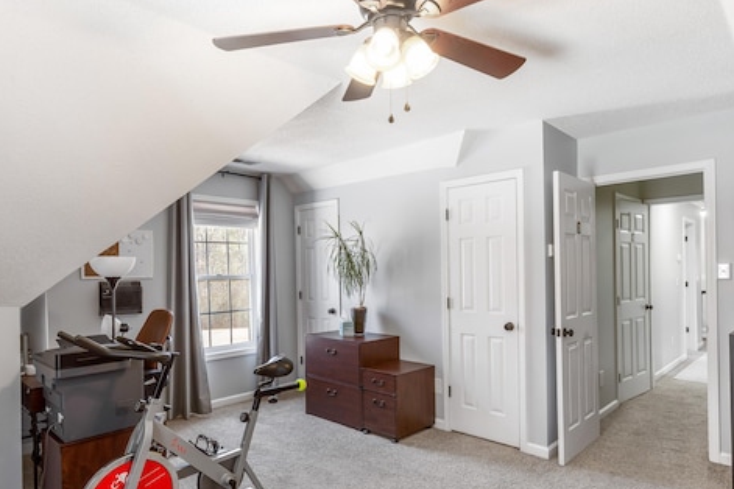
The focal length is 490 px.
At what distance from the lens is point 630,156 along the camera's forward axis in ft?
11.6

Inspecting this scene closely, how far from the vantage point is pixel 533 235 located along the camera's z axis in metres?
3.42

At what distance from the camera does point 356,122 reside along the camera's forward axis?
348cm

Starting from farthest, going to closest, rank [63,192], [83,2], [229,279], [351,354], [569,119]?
[229,279] → [351,354] → [569,119] → [63,192] → [83,2]

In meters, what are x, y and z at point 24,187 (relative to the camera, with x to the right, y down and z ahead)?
(-1.44, -0.23, 2.05)

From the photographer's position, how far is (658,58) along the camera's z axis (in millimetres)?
2385

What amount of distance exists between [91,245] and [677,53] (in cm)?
304

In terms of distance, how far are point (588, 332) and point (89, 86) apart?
3.41 m

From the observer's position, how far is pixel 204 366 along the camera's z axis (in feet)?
14.3

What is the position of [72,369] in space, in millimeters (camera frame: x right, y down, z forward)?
(-1382, 592, 2246)

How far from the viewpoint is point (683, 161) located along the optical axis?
130 inches

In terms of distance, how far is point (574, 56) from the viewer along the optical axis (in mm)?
2367

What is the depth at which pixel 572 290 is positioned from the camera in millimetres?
3386

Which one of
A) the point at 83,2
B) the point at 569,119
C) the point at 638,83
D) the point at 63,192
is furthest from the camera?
the point at 569,119

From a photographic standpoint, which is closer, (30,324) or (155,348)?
(155,348)

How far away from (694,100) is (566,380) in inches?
74.7

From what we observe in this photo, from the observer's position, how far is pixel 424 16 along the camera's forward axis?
159cm

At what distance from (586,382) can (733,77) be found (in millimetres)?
2122

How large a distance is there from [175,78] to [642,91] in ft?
8.14

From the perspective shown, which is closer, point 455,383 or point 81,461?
point 81,461

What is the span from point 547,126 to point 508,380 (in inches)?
72.1

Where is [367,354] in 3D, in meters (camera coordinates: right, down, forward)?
(0.00, 0.90, 3.93)

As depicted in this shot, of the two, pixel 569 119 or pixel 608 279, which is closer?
pixel 569 119
